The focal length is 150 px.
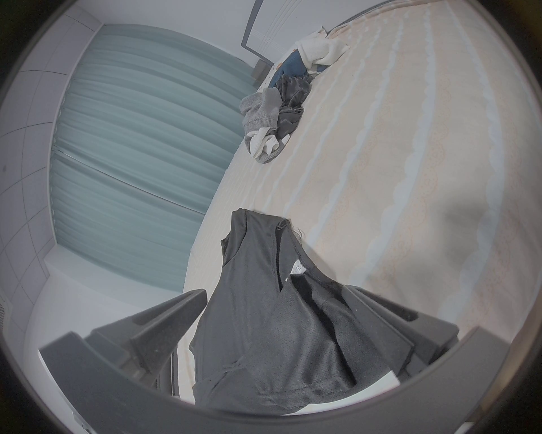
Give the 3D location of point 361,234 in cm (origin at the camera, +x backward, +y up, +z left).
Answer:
(-12.7, -1.8, -8.7)

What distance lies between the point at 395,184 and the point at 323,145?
14.5 centimetres

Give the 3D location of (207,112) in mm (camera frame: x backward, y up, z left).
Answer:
(-1226, 1066, 652)

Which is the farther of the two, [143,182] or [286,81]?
[143,182]

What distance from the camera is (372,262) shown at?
0.11 metres

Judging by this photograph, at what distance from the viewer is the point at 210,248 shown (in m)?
0.63

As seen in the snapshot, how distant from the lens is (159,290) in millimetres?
1896

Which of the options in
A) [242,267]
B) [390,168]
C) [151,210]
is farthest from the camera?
[151,210]

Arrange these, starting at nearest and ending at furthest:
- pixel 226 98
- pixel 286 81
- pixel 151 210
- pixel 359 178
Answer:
pixel 359 178, pixel 286 81, pixel 226 98, pixel 151 210

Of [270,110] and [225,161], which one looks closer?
[270,110]

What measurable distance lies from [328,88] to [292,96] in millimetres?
116

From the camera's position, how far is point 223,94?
1.20 m

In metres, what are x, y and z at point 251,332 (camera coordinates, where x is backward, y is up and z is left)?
(-0.195, -0.185, 0.032)

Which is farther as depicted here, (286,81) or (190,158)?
(190,158)

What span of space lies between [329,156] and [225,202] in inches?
22.65

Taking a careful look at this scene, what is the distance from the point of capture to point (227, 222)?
531 millimetres

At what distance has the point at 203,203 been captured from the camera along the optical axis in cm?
162.5

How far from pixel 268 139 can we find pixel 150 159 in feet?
5.26

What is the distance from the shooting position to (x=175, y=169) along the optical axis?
136.8 centimetres

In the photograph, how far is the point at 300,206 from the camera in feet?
0.72

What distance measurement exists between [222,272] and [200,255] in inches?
20.40

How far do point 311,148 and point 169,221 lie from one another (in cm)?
188.7

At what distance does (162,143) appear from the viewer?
3.957 feet
